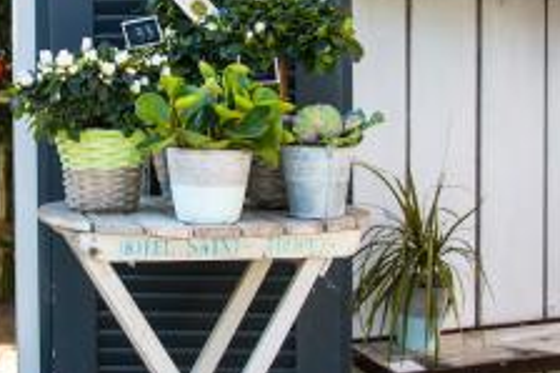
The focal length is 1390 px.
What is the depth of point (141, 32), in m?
3.123
